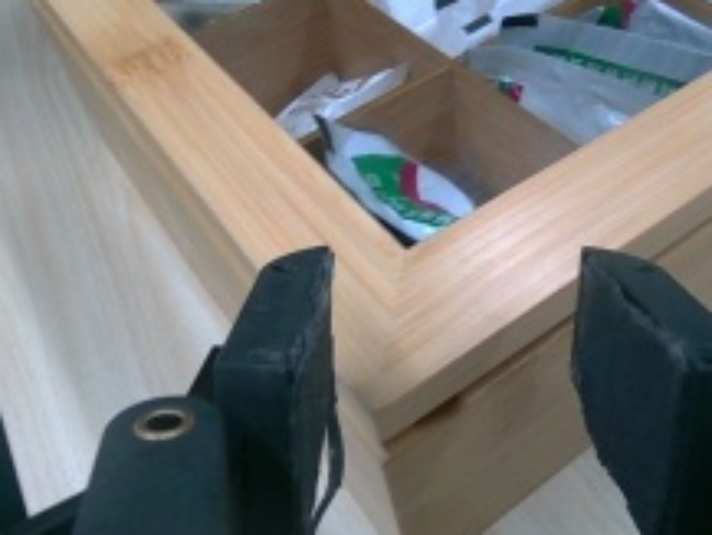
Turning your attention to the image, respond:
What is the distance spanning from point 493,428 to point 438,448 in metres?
0.016

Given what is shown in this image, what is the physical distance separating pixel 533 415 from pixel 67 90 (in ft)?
0.943

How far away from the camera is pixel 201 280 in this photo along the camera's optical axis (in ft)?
0.825

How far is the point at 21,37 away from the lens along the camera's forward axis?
386 mm

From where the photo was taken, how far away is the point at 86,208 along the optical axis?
291mm

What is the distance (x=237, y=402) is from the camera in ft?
0.236

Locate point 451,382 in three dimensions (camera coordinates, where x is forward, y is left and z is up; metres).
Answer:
(0.119, -0.016, -0.019)

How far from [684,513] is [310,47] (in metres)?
0.203

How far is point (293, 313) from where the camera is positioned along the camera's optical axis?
0.081 metres

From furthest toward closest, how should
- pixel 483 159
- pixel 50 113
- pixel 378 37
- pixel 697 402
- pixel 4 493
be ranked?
1. pixel 50 113
2. pixel 4 493
3. pixel 378 37
4. pixel 483 159
5. pixel 697 402

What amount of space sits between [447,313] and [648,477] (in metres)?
0.049

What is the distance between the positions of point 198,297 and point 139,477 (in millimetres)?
195

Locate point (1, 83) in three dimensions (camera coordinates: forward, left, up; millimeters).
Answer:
(359, 175, 91)

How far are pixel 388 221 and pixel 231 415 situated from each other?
0.093m

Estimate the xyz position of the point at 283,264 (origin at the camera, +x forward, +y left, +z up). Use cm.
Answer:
(9.4, 0.9, 0.0)

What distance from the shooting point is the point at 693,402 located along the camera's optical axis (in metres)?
0.069

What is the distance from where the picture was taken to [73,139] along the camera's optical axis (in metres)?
0.322

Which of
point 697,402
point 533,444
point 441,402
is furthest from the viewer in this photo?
point 533,444

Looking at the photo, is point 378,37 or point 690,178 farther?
point 378,37

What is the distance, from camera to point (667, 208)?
0.130 meters

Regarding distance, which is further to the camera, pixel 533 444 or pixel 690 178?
pixel 533 444

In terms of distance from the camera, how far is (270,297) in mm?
85
